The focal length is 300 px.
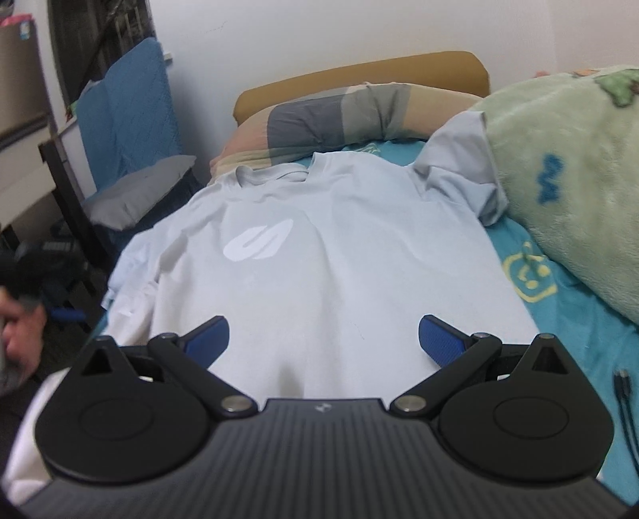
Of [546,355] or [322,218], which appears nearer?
[546,355]

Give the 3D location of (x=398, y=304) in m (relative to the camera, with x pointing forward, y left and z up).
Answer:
(0.215, -0.056, -0.042)

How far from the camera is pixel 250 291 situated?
0.844ft

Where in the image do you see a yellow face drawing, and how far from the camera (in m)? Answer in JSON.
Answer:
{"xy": [529, 276], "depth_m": 0.221}

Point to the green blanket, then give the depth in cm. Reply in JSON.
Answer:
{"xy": [567, 168], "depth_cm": 19.7}

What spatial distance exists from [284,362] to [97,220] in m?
0.72

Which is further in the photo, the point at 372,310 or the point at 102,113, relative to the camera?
the point at 102,113

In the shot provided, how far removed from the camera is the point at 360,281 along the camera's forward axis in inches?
9.68

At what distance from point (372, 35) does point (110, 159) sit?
1184 millimetres

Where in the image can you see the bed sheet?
(579,319)

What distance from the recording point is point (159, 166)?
2.723 feet

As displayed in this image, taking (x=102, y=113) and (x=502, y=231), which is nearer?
(x=502, y=231)

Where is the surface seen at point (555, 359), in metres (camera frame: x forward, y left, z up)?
(0.066, -0.071, -0.034)

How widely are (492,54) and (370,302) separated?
102.2 cm

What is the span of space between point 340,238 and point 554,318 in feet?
0.71

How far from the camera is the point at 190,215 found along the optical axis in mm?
449

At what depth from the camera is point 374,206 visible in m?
0.33

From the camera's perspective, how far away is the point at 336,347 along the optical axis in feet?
0.62

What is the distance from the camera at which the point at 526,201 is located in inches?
9.98

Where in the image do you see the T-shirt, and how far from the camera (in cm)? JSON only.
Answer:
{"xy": [320, 248], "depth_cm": 29.6}

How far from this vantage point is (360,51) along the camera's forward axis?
82.0 cm
